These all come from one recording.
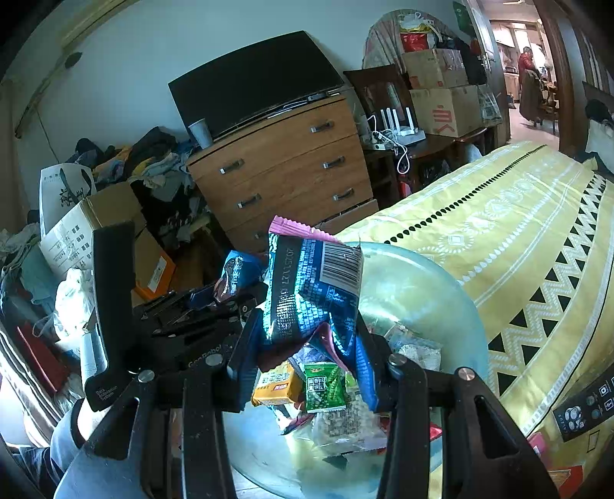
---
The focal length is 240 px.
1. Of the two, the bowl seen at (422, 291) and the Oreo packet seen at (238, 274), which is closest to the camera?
Between the bowl seen at (422, 291) and the Oreo packet seen at (238, 274), the one more in the foreground is the Oreo packet.
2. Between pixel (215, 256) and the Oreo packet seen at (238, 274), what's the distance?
distance from pixel (215, 256) to the Oreo packet seen at (238, 274) is roughly 95 centimeters
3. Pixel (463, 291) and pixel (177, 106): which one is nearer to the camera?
The nearer to the camera, of pixel (463, 291) and pixel (177, 106), is pixel (463, 291).
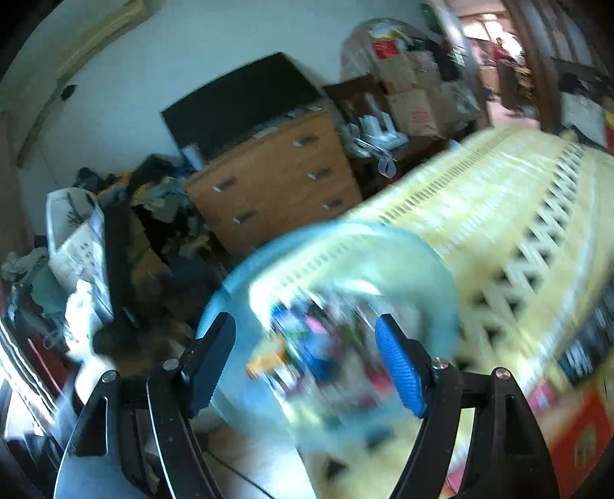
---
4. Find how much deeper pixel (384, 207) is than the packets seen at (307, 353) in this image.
Pixel (384, 207) is farther from the camera than the packets seen at (307, 353) by 33 centimeters.
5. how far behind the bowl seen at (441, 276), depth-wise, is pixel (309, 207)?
Seen from the camera, pixel (309, 207) lies further off than the bowl seen at (441, 276) by about 92 centimeters.
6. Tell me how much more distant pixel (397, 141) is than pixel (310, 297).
Pixel (397, 141) sits deeper in the scene than pixel (310, 297), by 85 centimeters.
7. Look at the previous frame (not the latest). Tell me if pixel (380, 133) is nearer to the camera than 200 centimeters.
Yes.
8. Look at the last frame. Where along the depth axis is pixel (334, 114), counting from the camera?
Along the camera's viewing axis, pixel (334, 114) is 129 centimeters out.
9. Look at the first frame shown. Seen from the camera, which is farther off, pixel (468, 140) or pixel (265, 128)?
Of pixel (468, 140) and pixel (265, 128), the one with the larger depth is pixel (468, 140).
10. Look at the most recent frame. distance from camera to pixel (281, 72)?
Seen from the camera, pixel (281, 72) lies at a depth of 104 centimeters.
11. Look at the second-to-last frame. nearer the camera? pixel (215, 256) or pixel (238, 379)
Of the two, pixel (215, 256) and pixel (238, 379), the one nearest the camera is pixel (238, 379).
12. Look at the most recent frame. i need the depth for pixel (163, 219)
Pixel (163, 219) is at a depth of 96 centimeters.
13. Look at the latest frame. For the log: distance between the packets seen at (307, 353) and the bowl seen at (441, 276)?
The real-world distance between the packets seen at (307, 353) and the bowl seen at (441, 276) is approximately 18 centimeters.
